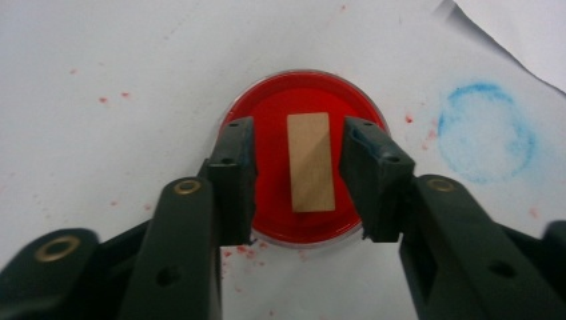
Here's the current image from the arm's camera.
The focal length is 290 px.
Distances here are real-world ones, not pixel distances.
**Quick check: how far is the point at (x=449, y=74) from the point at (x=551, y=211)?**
80 mm

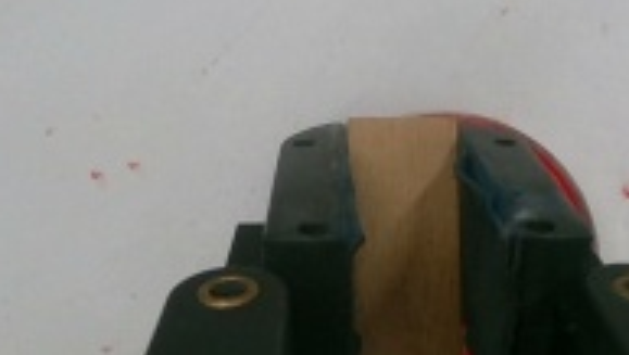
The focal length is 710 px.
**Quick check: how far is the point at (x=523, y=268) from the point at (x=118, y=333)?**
148 mm

